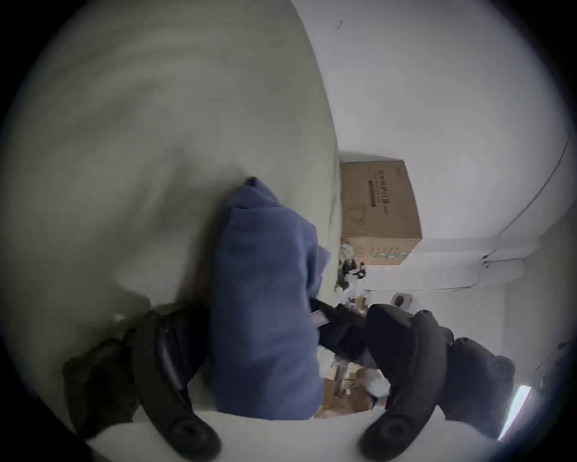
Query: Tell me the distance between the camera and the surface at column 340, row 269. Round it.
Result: Its depth is about 36 inches.
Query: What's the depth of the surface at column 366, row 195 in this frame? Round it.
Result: Close to 39 inches.
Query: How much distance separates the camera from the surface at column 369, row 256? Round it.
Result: Its depth is about 43 inches.
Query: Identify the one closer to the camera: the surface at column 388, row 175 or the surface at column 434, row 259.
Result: the surface at column 388, row 175
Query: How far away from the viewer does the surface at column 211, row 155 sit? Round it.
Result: The camera is 3 inches from the surface at column 211, row 155.
